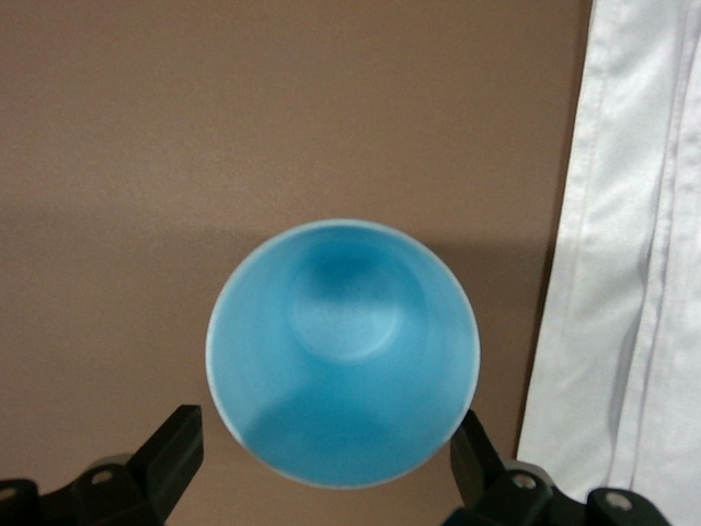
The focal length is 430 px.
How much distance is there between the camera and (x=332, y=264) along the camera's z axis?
0.647 feet

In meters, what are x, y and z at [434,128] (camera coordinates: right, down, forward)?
(0.037, -0.064, 0.194)

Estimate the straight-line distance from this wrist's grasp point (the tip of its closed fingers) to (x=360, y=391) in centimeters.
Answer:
2.1

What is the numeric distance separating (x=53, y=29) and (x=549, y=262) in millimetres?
250

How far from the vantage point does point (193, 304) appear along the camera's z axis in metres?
0.200

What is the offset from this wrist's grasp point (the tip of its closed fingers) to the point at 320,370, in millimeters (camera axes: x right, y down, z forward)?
(-5, -15, 28)

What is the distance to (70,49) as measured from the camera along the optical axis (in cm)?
19.0

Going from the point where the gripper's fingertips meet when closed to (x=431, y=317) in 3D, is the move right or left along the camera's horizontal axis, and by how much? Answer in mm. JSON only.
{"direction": "right", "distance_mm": 40}

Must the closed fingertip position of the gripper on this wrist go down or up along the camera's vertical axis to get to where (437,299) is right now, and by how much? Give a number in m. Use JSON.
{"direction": "up", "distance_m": 0.051}

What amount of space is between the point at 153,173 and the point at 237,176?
39mm

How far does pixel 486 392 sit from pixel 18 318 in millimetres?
226

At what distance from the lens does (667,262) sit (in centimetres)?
19.5

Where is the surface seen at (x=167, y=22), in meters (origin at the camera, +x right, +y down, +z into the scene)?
(-0.084, -0.110, 0.189)

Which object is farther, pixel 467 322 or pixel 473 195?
pixel 473 195

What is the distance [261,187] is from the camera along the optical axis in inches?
7.71

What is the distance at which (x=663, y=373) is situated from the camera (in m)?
0.200

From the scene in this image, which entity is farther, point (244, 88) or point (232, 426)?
point (244, 88)

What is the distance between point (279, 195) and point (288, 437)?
0.108 metres

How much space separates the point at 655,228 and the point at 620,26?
92mm

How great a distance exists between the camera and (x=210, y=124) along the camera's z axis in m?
0.193

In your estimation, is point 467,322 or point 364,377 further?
point 364,377

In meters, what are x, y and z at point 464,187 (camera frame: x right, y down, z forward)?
(0.051, -0.037, 0.196)

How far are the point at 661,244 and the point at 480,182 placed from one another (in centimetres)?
8.9

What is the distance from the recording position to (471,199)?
0.645ft

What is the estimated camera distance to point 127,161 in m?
0.194
